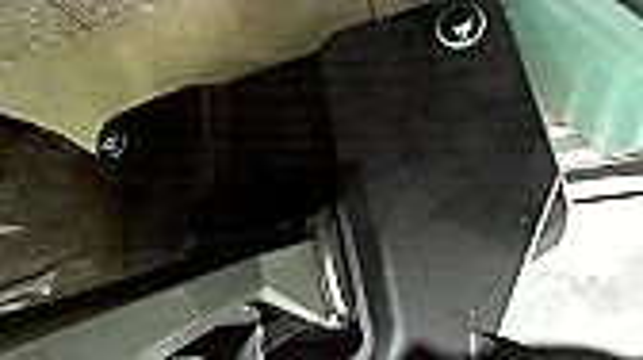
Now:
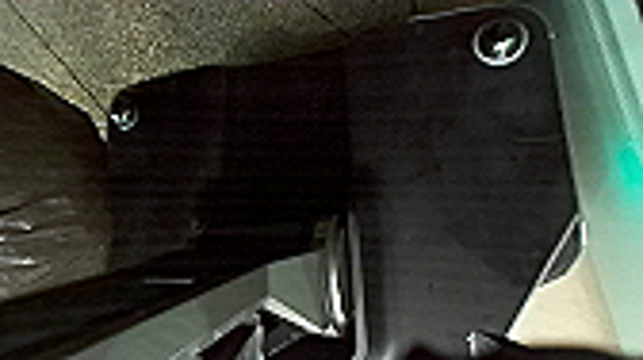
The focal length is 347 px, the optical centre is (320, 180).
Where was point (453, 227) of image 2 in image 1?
[442, 207]
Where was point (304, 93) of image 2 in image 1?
[283, 100]
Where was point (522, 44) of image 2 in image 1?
[481, 24]
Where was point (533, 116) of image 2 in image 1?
[502, 90]
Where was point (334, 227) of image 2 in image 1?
[326, 219]
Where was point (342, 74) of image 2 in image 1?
[317, 77]
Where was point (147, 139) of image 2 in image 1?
[137, 165]
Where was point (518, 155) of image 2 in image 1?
[493, 128]
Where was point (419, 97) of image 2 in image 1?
[392, 88]
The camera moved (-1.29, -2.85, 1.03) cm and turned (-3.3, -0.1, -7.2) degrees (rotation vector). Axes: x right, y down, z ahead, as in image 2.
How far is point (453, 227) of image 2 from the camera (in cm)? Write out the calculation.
Same point in image 1: (442, 207)
Lens distortion: small
Without the rotation = (442, 207) rotated by (3.3, 0.1, 7.2) degrees = (439, 202)
Parallax in y = 202 - 227 = -25 px
Pixels from centre = 202 - 180 = 22 px
Depth = (focal length * move down - pixels from centre * move ahead) / parallax = (347 * (-2.85) - 22 * 1.03) / (-25) = (-988.95 - 22.66) / (-25) = -1011.61 / (-25) = 40.5 cm
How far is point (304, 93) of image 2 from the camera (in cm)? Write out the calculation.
Same point in image 1: (283, 100)
Lens distortion: small
Without the rotation = (283, 100) rotated by (3.3, 0.1, 7.2) degrees = (295, 75)
Parallax in y = 75 - 93 = -18 px
Pixels from centre = 75 - 180 = -105 px
Depth = (focal length * move down - pixels from centre * move ahead) / parallax = (347 * (-2.85) - (-105) * 1.03) / (-18) = (-988.95 - (-108.15)) / (-18) = -880.8 / (-18) = 48.9 cm
